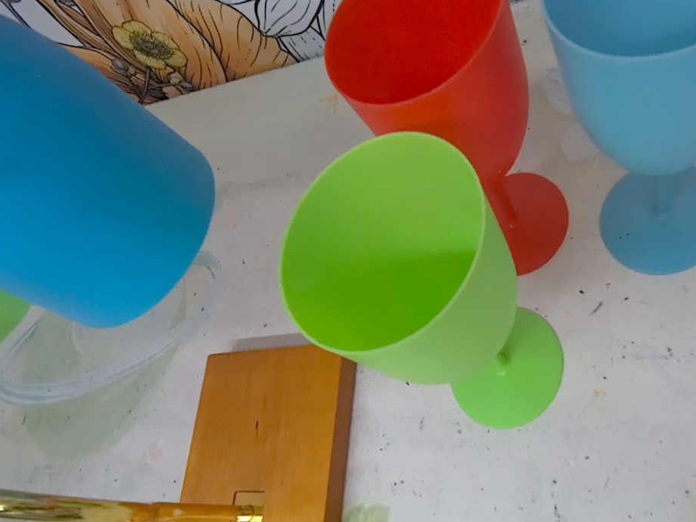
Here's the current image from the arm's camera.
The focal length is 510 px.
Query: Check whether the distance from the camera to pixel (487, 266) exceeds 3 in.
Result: Yes.
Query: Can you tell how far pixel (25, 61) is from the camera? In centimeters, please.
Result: 17.8 cm.
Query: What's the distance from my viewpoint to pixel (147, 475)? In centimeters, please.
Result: 43.5 cm.
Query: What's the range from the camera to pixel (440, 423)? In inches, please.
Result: 12.5 in.
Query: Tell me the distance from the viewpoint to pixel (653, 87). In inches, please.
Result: 6.4 in.
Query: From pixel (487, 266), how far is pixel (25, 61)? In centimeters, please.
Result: 14.5 cm.
